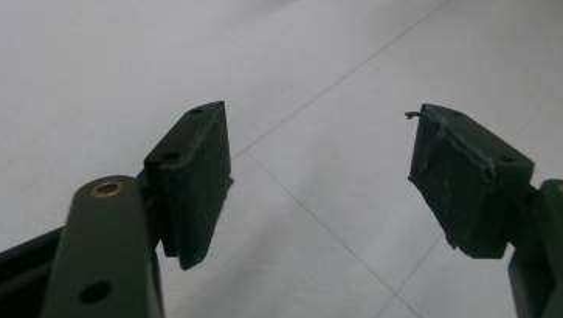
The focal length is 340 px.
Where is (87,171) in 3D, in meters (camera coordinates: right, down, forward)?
(-0.088, 0.006, 0.158)

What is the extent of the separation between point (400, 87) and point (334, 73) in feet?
0.13

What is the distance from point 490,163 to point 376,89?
12.3cm

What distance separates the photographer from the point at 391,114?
180 millimetres

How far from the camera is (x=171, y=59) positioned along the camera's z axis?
0.20 m

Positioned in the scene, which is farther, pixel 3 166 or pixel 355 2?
pixel 355 2

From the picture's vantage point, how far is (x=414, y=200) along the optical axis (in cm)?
15.4

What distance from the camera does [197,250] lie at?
89mm

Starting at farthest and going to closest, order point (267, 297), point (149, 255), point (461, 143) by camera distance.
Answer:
point (267, 297) → point (461, 143) → point (149, 255)

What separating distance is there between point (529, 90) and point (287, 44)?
0.15 metres

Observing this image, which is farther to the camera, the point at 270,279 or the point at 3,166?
the point at 3,166

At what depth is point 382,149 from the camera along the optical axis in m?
0.17

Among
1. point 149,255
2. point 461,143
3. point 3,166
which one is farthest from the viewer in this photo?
point 3,166

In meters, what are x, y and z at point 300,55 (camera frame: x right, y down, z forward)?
(0.011, -0.062, 0.201)

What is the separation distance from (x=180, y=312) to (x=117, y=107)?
108 mm

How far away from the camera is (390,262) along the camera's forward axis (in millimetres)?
139

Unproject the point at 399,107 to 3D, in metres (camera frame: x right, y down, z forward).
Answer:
(0.065, -0.028, 0.183)

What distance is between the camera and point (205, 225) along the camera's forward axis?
9.2 cm

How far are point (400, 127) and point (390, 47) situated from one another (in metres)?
0.06

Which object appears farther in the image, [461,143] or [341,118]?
[341,118]

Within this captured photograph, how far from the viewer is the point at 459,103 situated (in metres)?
0.18

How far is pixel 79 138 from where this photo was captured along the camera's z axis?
16.7cm

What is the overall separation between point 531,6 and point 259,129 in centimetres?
22.4
